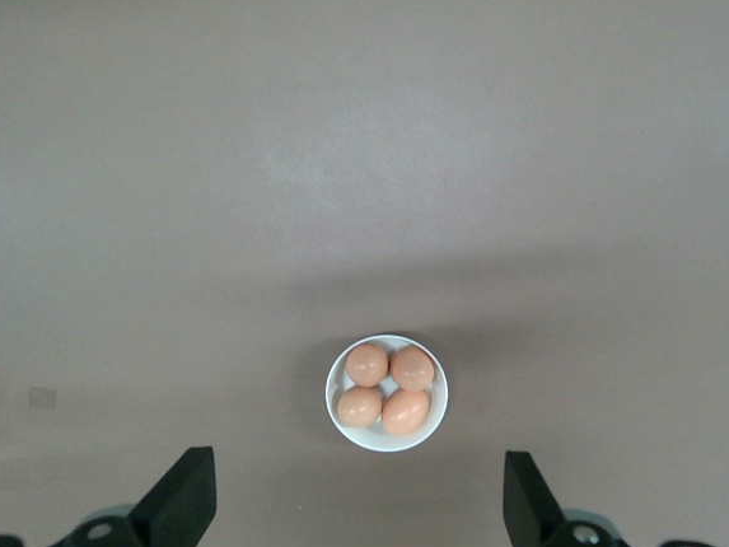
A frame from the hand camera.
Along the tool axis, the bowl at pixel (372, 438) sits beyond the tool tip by 322 mm.
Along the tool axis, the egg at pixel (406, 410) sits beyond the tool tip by 307 mm.
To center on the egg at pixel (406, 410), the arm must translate right.
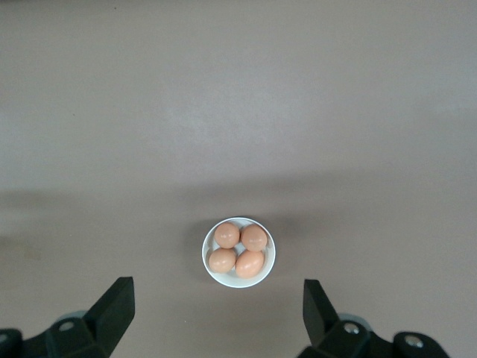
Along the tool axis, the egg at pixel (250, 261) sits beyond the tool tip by 295 mm.
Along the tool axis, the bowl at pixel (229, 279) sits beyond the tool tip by 309 mm.
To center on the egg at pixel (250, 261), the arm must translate right.
